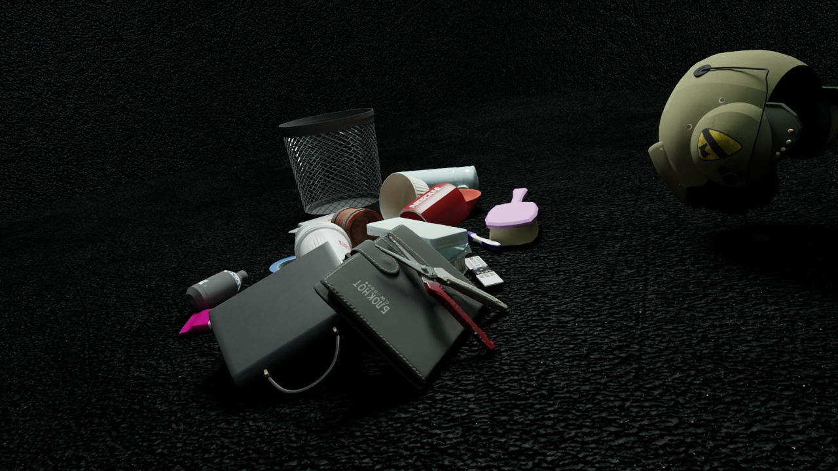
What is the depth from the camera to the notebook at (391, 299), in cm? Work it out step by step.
Edge pixels: (353, 251), (454, 344)
Real size across the line of sight ≈ 16.6 cm
Apparent size = √((454 − 353)² + (344 − 251)²) = 137 px
Focal length ≈ 600 px
Distance from the camera = focal length × real size / apparent size = 600 × 16.6 / 137 = 72.7 cm
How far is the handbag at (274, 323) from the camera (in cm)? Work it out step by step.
Edge pixels: (216, 339), (338, 265)
Real size across the line of sight ≈ 16.8 cm
Apparent size = √((338 − 216)² + (339 − 265)²) = 143 px
Distance from the camera = focal length × real size / apparent size = 600 × 16.8 / 143 = 70.5 cm
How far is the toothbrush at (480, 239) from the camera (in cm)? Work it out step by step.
Edge pixels: (466, 234), (500, 248)
Real size across the line of sight ≈ 6.6 cm
Apparent size = √((500 − 466)² + (248 − 234)²) = 37 px
Distance from the camera = focal length × real size / apparent size = 600 × 6.6 / 37 = 107.0 cm
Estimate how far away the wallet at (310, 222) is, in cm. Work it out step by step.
Edge pixels: (289, 231), (333, 215)
Real size across the line of sight ≈ 9.8 cm
Apparent size = √((333 − 289)² + (231 − 215)²) = 47 px
Distance from the camera = focal length × real size / apparent size = 600 × 9.8 / 47 = 125.1 cm
